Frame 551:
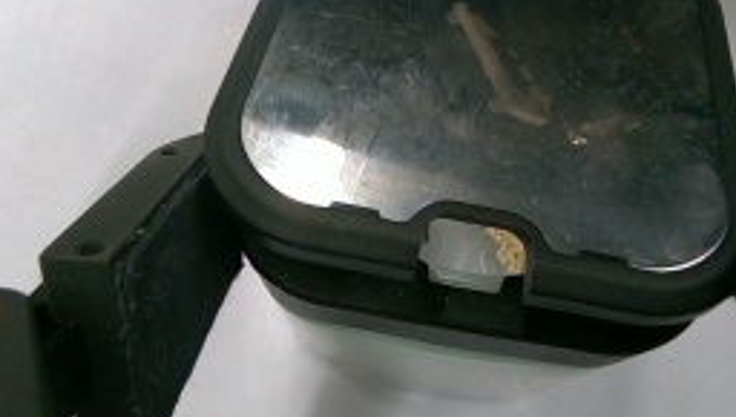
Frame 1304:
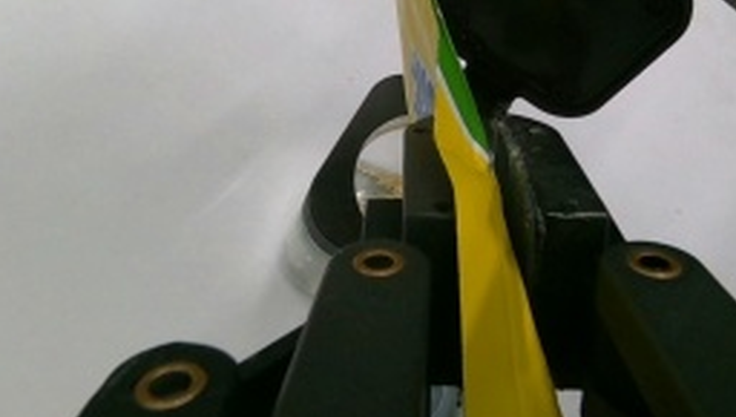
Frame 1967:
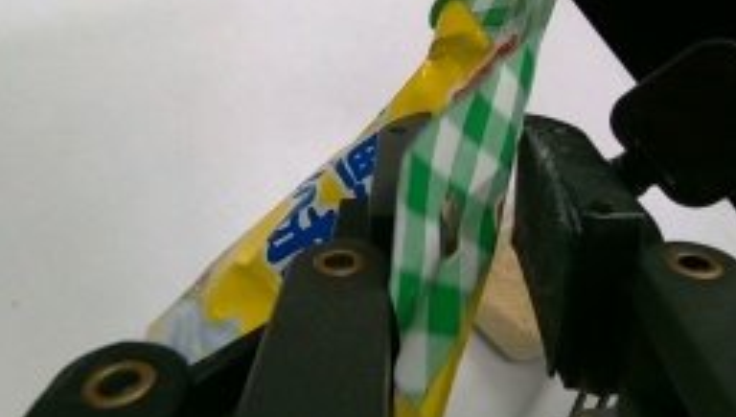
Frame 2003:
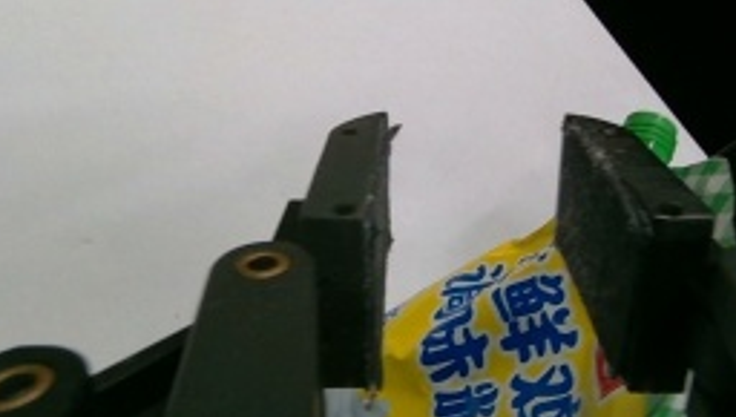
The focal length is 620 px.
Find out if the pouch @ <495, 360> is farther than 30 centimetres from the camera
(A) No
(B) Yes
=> A
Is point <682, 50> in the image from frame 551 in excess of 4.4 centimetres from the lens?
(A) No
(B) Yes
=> B
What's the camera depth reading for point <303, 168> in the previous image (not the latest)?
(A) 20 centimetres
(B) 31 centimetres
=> B
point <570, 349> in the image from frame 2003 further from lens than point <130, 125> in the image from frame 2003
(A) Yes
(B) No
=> B
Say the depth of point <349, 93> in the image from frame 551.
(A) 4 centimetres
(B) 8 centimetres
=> B
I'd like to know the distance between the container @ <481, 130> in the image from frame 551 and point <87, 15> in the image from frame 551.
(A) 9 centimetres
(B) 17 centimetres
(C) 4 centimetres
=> B
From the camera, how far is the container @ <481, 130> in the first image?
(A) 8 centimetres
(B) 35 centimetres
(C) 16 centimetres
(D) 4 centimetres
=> A
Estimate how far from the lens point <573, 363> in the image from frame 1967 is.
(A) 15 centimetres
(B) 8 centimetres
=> B
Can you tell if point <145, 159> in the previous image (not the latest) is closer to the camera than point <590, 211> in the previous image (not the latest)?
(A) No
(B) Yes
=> A
